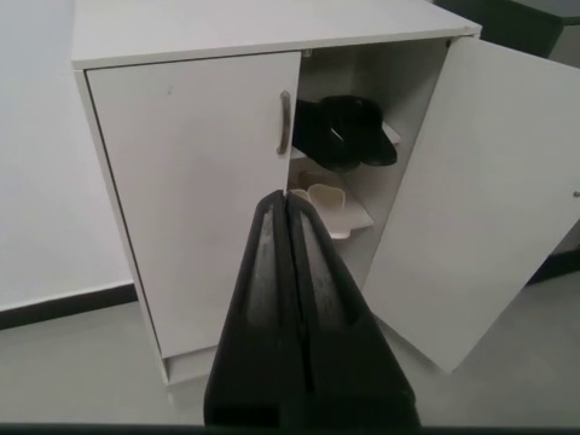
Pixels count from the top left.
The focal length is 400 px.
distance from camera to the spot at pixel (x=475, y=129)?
~56.5 cm

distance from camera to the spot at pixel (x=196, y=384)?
~87.7 cm

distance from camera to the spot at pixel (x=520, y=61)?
~49.2 cm

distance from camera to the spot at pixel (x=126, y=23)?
~41.9 cm

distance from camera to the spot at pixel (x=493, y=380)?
~100.8 cm

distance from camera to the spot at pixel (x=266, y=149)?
~51.6 cm

